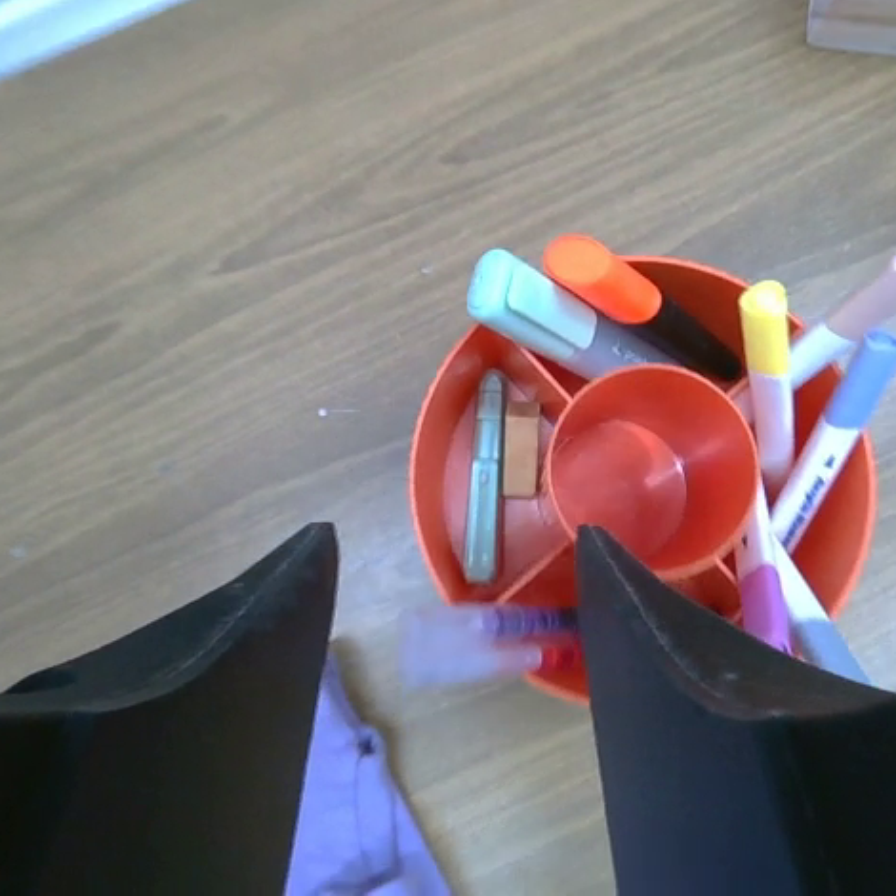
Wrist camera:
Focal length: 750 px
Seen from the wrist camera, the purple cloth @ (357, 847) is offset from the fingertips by 0.05 m left.
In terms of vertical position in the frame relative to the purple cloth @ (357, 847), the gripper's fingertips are further up.
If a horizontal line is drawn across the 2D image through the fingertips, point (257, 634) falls below it.
